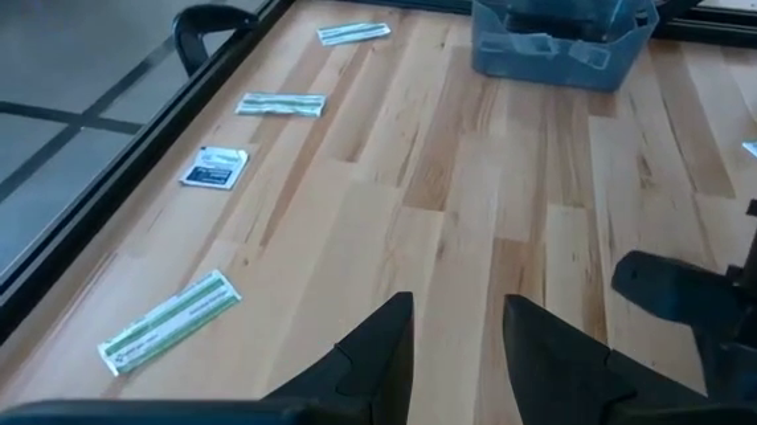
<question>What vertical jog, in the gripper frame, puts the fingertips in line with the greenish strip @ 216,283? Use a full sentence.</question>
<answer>In the gripper frame, the vertical correction needed to align with the greenish strip @ 216,283 is 85 millimeters down.</answer>
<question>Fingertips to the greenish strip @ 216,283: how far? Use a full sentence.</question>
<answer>The Euclidean distance from the gripper fingertips to the greenish strip @ 216,283 is 276 millimeters.</answer>
